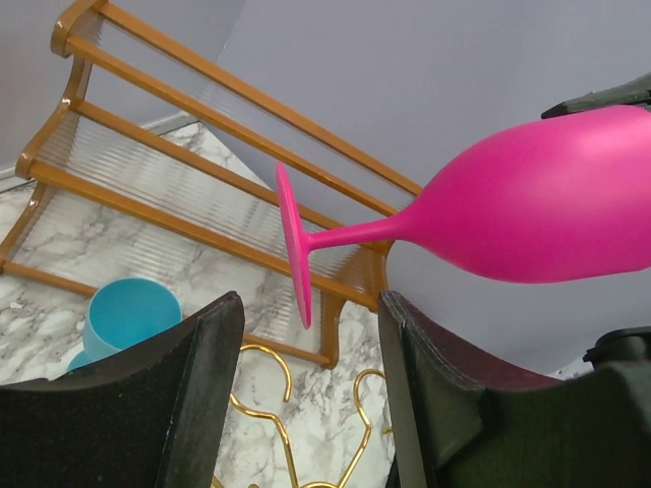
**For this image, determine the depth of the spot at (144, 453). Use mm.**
69

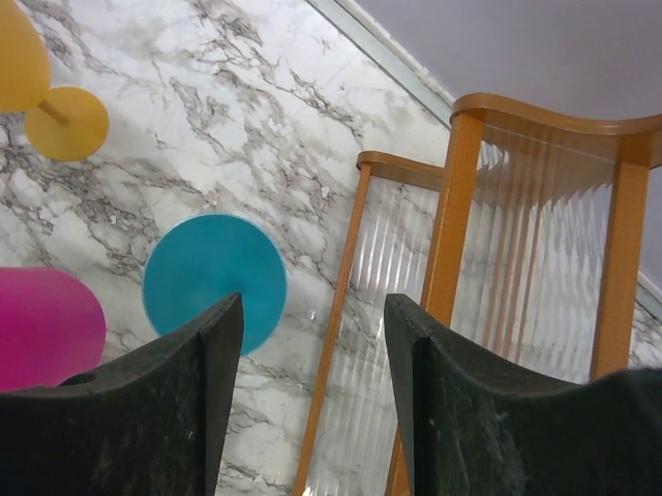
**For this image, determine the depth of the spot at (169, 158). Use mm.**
399

